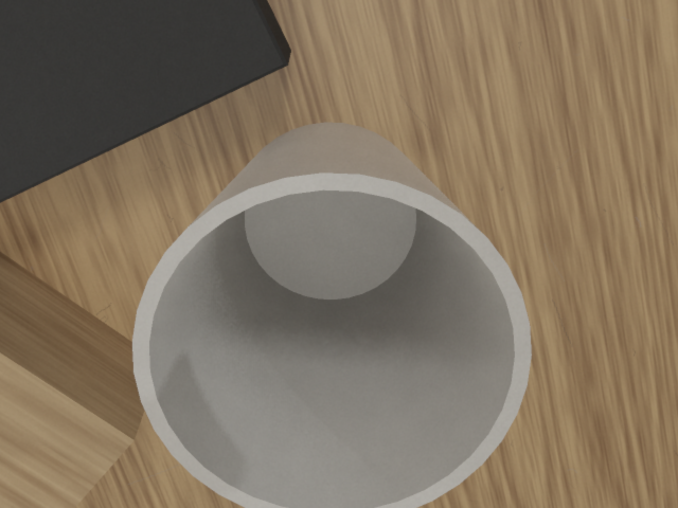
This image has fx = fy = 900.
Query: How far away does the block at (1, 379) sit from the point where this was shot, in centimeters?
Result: 20.7 cm
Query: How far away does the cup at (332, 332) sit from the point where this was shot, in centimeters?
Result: 22.5 cm
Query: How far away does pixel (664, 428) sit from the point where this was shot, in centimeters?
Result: 26.0 cm
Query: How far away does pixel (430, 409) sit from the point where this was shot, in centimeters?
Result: 18.8 cm
